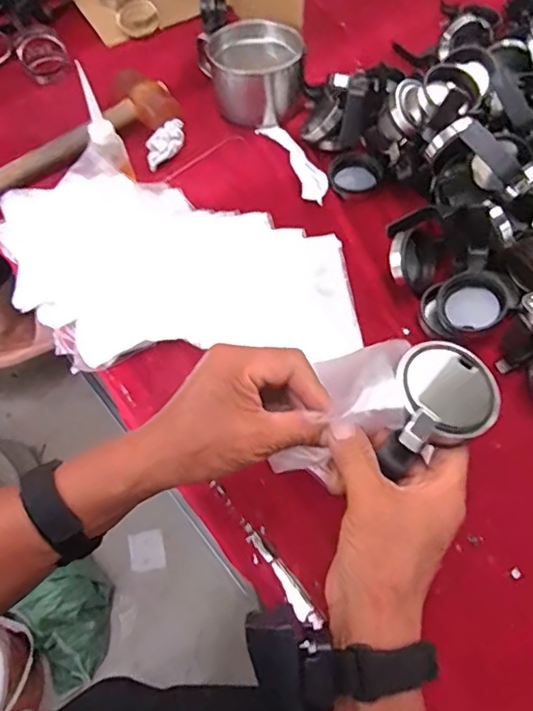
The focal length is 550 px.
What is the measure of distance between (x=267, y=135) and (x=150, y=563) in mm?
929

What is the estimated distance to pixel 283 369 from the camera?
0.362 m

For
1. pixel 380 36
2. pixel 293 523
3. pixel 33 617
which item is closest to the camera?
pixel 293 523

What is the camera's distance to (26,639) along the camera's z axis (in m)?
1.066

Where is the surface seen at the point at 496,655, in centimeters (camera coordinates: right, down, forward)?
(19.2, 25.0, 45.4)

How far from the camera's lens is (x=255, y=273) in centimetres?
66.1

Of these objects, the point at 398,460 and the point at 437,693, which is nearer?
the point at 398,460

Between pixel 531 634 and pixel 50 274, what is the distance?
602 mm

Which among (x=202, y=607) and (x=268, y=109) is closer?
(x=268, y=109)

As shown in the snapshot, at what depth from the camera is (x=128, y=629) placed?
1.129 metres

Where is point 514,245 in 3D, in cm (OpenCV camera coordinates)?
(27.3, -12.1, 59.9)

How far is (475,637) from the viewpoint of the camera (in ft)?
1.520

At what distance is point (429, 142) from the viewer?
2.085 feet

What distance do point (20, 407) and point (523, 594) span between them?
50.24 inches

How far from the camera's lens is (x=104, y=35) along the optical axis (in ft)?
3.144

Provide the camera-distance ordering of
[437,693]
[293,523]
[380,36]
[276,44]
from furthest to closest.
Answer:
[380,36] > [276,44] > [293,523] > [437,693]

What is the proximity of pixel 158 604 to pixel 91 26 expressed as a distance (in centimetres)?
113.0

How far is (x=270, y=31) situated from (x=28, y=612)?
1.115 meters

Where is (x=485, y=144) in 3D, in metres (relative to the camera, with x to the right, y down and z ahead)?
(0.241, -0.232, 0.600)

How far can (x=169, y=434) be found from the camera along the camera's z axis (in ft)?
1.182

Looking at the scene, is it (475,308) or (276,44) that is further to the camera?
(276,44)

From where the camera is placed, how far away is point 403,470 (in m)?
0.358

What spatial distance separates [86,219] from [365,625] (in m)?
0.549
